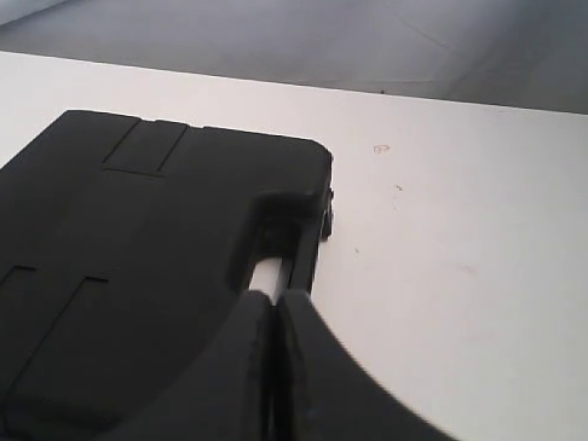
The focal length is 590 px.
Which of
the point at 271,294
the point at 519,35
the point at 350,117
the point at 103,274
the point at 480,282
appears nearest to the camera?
the point at 103,274

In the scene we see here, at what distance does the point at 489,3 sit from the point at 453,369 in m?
0.71

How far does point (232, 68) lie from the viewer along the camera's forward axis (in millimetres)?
985

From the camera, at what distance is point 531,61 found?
37.31 inches

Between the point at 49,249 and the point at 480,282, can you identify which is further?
the point at 480,282

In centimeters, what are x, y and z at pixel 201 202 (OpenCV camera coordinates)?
(-5.8, -1.1, 36.8)

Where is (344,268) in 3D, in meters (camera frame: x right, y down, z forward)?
(0.035, 0.034, 0.425)

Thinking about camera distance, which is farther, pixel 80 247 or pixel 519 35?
pixel 519 35

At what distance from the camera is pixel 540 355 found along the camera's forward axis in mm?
377

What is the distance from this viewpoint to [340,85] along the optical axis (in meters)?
0.99

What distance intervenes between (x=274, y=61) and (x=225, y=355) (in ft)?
3.05

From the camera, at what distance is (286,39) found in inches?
37.49

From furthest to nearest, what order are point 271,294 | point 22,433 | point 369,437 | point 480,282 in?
point 480,282, point 271,294, point 22,433, point 369,437

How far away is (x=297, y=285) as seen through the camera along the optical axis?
0.35 metres

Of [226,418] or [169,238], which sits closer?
[226,418]

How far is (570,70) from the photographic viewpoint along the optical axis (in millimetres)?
951

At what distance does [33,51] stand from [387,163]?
72.5cm

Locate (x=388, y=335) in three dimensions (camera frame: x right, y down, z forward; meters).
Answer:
(0.059, 0.071, 0.377)

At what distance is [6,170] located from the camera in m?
0.38

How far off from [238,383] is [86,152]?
35.9 cm

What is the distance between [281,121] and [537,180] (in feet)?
0.81

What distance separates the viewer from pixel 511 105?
99.2cm

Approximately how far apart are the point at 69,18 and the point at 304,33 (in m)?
0.38
